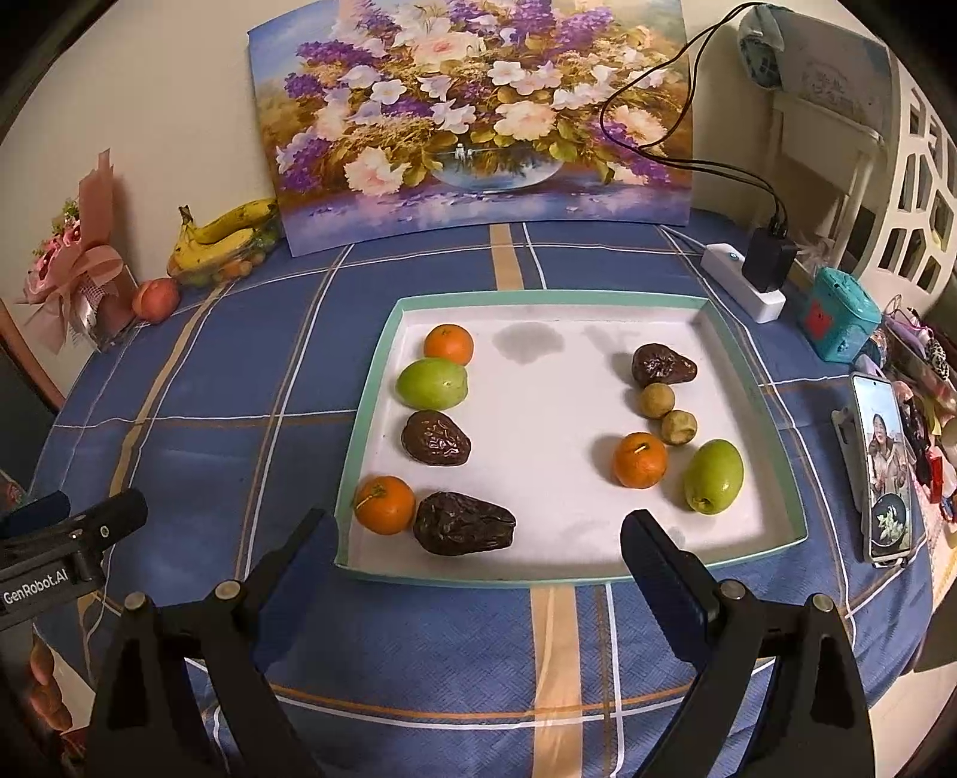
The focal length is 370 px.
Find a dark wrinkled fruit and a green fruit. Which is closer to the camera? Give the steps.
Dark wrinkled fruit: pixel (464, 522), depth ≈ 18.7 cm
Green fruit: pixel (432, 383), depth ≈ 24.1 cm
Depths: 18.7 < 24.1
Closer: dark wrinkled fruit
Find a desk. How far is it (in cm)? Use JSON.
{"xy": [419, 659], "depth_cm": 16.7}
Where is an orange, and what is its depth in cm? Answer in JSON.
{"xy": [384, 504], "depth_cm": 19.5}
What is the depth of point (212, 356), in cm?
34.0
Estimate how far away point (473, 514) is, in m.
0.19
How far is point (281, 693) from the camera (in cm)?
14.9
